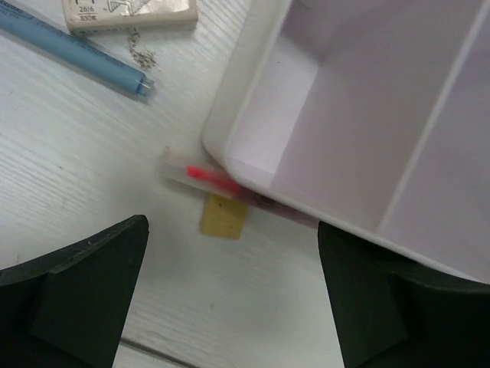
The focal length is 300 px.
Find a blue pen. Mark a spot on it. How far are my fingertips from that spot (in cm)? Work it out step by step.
Where the fingertips would meet: at (231, 222), depth ≈ 14.9 cm
Blue pen: at (17, 22), depth ≈ 12.0 cm
Ahead = object depth - fingertip depth = 12.0 - 14.9 = -2.9 cm
Right of the fingertips ≈ -8.5 cm
Down from the fingertips ≈ -8.4 cm
Distance = sqrt(ahead^2 + right^2 + down^2) = sqrt((-2.9)^2 + (-8.5)^2 + (-8.4)^2) = 12.3 cm
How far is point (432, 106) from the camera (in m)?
0.09
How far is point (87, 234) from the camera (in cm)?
15.5
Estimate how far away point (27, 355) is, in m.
0.07
